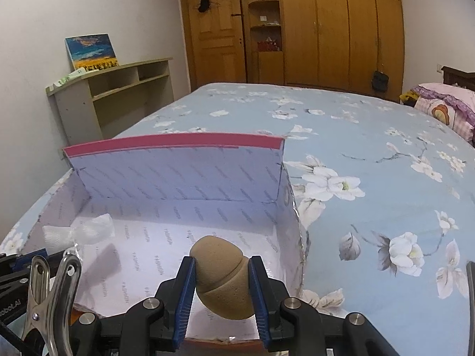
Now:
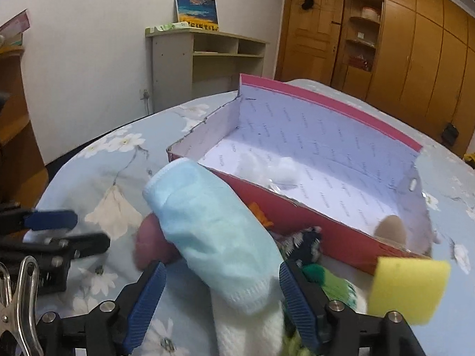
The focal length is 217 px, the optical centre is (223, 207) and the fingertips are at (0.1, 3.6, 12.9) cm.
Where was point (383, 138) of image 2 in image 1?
[222, 154]
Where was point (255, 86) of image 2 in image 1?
[79, 155]
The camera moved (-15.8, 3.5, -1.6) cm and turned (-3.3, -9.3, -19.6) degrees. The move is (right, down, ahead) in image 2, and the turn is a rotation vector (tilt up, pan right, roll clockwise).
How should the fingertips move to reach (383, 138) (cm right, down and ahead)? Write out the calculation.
In image 1: (222, 154)
Lens distortion: too large to triangulate
Estimated depth ≈ 21.7 cm
Right of the camera ≈ 21.0 cm
Down from the camera ≈ -9.0 cm
Offset = (right, down, depth) - fingertips = (21.0, -9.0, 21.7) - (0.1, 3.6, 12.9) = (20.9, -12.6, 8.8) cm
Is that point where the fingertips would close? no
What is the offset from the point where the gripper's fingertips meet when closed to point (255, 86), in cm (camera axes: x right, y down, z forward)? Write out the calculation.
In image 1: (79, 155)
Lens distortion: too large to triangulate
Estimated depth ≈ 26.6 cm
Right of the camera ≈ 4.5 cm
Down from the camera ≈ -16.9 cm
Offset = (right, down, depth) - fingertips = (4.5, -16.9, 26.6) - (0.1, 3.6, 12.9) = (4.4, -20.5, 13.7) cm
Is that point where the fingertips would close? no
